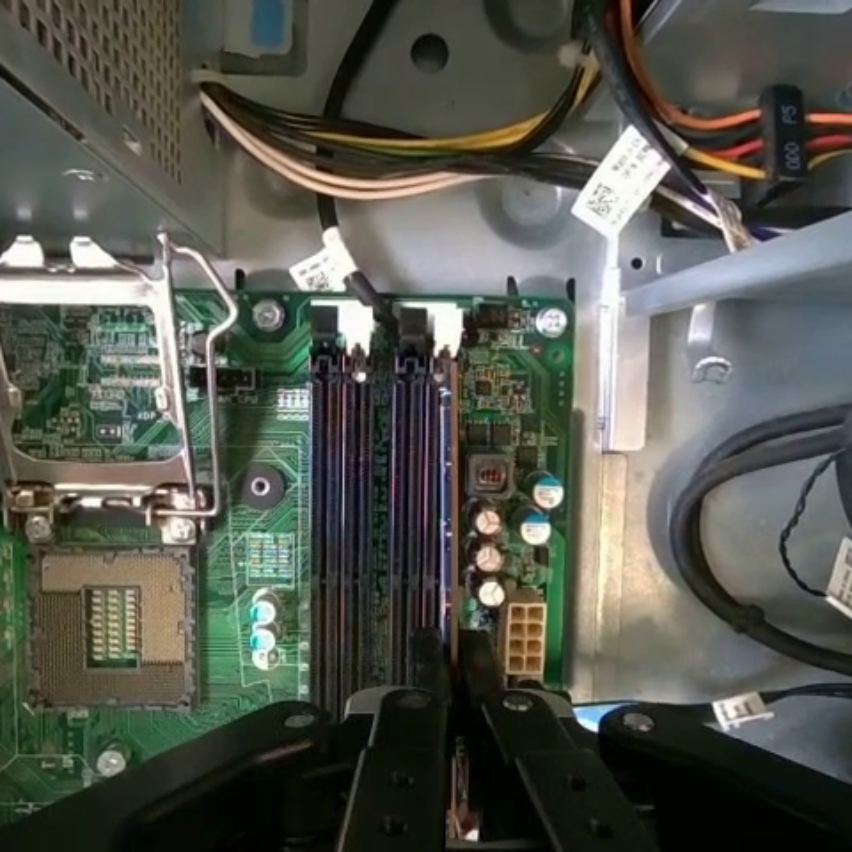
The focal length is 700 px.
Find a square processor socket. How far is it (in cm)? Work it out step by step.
Location: (110, 607)
Opposite edges: (31, 627), (192, 627)
Span in pixels = 192 − 31 = 161 px
Real span ≈ 4.0 cm
Depth = focal length × real span ÷ span in pixels = 700 × 4.0 ÷ 161 = 17.4 cm
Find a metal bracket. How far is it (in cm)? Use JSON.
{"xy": [43, 489], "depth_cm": 17.1}
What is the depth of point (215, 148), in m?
0.173
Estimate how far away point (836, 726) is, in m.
0.207
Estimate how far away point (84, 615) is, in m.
0.176
